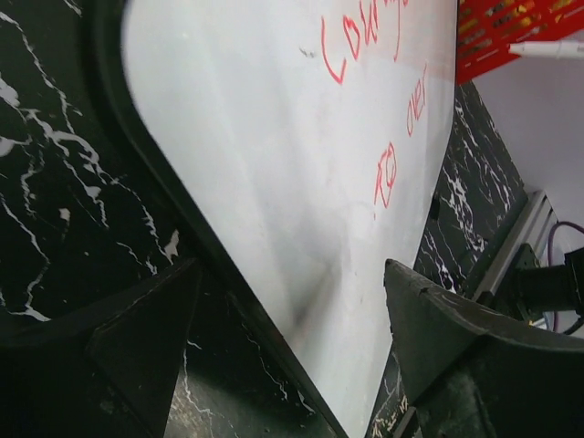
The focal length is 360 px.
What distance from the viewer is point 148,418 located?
0.100 metres

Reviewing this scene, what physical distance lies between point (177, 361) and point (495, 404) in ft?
0.324

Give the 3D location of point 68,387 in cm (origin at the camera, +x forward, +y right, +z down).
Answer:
(6.5, -4.1, 3.0)

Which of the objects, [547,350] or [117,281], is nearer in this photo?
[547,350]

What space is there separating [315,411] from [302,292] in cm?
18.5

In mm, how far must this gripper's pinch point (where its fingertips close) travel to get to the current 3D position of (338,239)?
26

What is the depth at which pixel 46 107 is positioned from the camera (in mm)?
215

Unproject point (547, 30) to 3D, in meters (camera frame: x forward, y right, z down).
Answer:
(0.386, 0.278, -0.210)

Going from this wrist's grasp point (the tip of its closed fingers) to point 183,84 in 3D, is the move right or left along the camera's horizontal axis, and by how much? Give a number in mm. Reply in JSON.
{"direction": "left", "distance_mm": 21}

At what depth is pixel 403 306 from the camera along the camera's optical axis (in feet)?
0.397

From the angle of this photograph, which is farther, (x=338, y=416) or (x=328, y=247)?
(x=338, y=416)

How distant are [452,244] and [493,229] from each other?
0.136 meters

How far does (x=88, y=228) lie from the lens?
0.211 meters

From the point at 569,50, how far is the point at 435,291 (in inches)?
9.05

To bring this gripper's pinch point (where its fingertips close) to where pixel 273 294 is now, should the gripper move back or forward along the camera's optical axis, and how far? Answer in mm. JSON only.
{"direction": "back", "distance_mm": 37}

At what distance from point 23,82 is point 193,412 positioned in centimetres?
22.6

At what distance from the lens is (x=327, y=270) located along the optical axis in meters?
0.148

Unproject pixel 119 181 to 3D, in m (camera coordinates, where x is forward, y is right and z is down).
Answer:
(0.229, -0.112, -0.027)

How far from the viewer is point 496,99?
68.5cm

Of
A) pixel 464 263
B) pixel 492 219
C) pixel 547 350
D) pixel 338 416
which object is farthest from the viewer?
pixel 492 219

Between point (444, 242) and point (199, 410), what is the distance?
1.144 ft

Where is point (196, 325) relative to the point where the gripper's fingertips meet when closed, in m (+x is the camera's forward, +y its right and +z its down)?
(0.085, -0.062, 0.049)

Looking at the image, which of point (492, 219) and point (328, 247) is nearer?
point (328, 247)

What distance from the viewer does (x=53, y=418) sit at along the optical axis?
0.064 meters

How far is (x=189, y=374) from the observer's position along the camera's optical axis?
0.732ft

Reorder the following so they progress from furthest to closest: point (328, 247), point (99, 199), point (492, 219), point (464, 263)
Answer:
point (492, 219) > point (464, 263) > point (99, 199) > point (328, 247)

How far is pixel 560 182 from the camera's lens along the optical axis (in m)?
0.696
